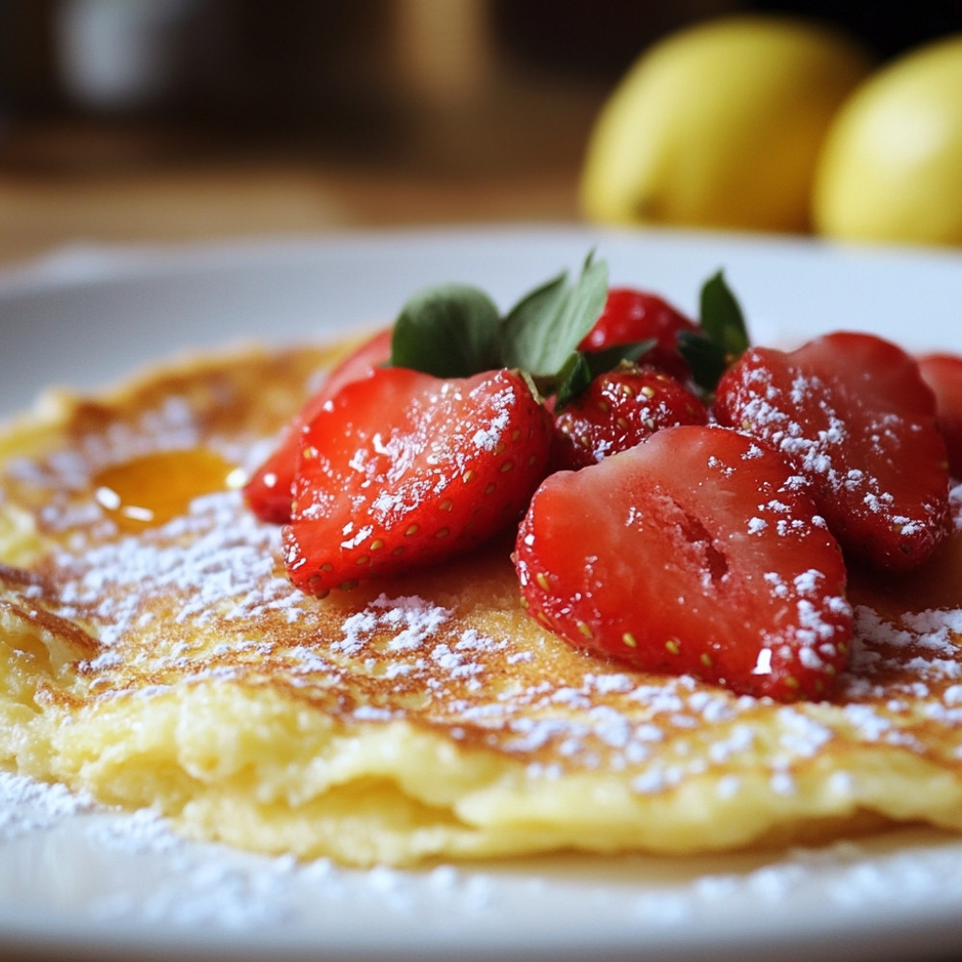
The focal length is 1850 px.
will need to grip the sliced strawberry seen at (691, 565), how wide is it 1.0 inches
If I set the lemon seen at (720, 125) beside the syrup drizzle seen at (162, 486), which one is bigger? the lemon
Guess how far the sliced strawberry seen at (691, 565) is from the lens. 7.7 inches
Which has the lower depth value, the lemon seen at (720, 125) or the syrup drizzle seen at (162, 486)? the syrup drizzle
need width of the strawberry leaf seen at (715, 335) 0.3 inches
